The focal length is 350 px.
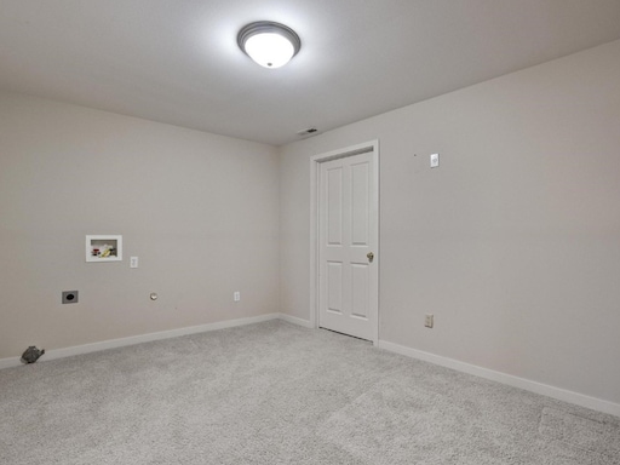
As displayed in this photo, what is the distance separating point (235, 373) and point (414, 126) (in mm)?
2722

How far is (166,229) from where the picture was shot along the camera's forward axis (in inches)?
155

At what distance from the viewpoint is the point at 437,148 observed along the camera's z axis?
10.5 ft

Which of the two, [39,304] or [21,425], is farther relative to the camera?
[39,304]

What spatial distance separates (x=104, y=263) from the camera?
11.6ft

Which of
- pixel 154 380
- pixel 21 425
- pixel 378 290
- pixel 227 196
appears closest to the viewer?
pixel 21 425

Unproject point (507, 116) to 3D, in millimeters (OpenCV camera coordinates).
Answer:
(1523, -889, 2745)

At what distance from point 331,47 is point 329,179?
6.70ft

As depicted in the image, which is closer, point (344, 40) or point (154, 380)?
point (344, 40)

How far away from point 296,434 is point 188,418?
69 centimetres

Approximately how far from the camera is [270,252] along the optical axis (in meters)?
4.83

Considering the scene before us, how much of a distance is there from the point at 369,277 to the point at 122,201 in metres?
2.71

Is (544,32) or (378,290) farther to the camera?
(378,290)

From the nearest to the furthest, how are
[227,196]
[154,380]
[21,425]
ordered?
[21,425] → [154,380] → [227,196]

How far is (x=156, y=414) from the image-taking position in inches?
86.5

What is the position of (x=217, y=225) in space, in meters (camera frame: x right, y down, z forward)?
(-1.14, -0.08, 4.36)

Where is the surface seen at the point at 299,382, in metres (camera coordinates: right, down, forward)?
(-0.08, 1.16, 2.72)

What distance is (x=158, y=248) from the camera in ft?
12.7

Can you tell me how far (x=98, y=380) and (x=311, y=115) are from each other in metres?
3.03

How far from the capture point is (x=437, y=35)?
2220 millimetres

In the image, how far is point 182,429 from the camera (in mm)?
2032

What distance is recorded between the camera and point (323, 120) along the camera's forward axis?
3.83 metres

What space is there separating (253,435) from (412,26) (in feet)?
8.34
